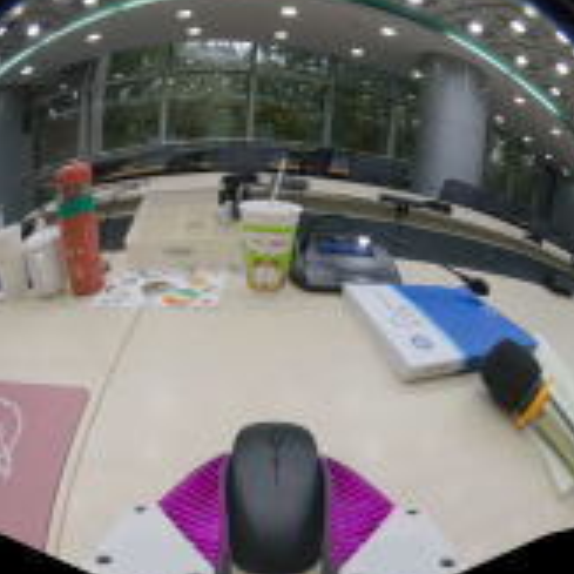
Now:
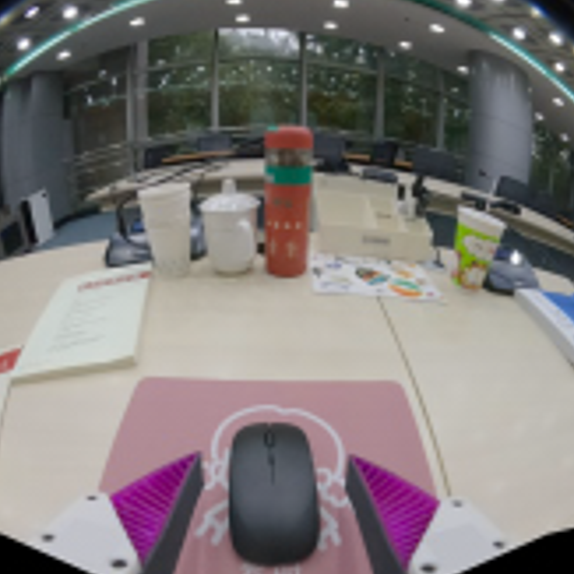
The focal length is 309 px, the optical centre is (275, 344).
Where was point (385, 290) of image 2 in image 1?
[157, 301]
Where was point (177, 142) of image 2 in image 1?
[130, 156]
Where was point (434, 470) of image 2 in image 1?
[67, 469]
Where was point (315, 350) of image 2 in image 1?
[51, 359]
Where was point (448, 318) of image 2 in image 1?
[204, 325]
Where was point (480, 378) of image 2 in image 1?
[185, 390]
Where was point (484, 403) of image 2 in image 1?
[166, 417]
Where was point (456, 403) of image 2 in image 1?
[130, 413]
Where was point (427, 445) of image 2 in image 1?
[74, 447]
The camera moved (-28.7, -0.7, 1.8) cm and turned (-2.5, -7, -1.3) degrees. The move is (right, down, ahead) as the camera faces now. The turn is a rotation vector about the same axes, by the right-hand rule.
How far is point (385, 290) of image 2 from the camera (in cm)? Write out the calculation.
Same point in image 1: (157, 301)
Lens distortion: too large to triangulate
Depth by eye ≈ 43.7 cm
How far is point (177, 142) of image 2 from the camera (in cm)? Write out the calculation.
Same point in image 1: (130, 156)
Lens distortion: too large to triangulate
Depth by eye ≈ 395.0 cm
